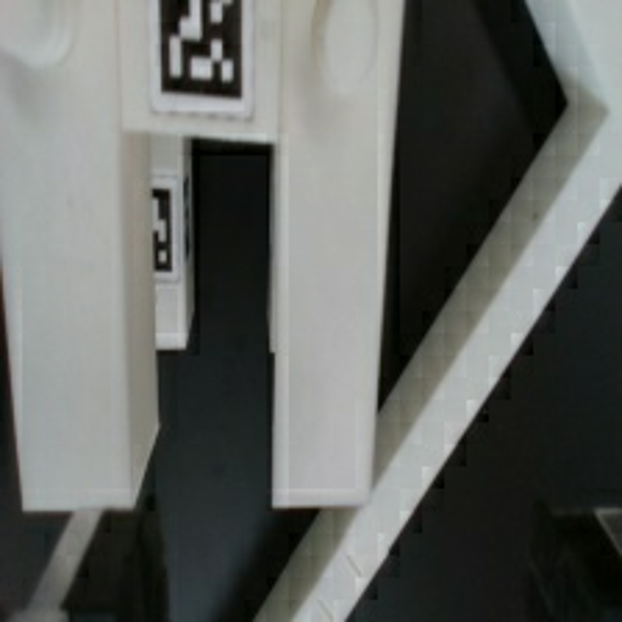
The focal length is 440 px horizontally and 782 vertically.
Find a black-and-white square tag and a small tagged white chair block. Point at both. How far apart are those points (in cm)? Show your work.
Black-and-white square tag: at (201, 51), depth ≈ 10.9 cm
Small tagged white chair block: at (334, 170), depth ≈ 11.5 cm
Difference in the image plane ≈ 3.7 cm
Depth difference = 11.5 − 10.9 = 0.6 cm
Distance = √(difference in the image plane² + depth difference²) = √(3.7² + 0.6²) = 3.7 cm
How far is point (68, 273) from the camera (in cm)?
11.4
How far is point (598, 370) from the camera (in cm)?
25.1
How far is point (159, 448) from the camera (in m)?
0.234
